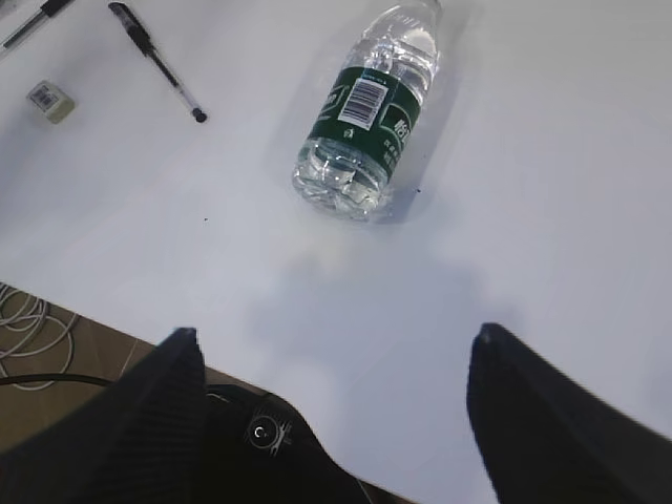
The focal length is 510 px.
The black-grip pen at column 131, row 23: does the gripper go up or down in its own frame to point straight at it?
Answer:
Up.
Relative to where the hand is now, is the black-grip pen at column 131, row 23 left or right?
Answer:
Left.
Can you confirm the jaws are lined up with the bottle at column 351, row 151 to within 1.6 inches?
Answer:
Yes.
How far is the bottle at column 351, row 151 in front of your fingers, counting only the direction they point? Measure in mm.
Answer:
201 millimeters.
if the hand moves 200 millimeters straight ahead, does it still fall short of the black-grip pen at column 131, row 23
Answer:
Yes.
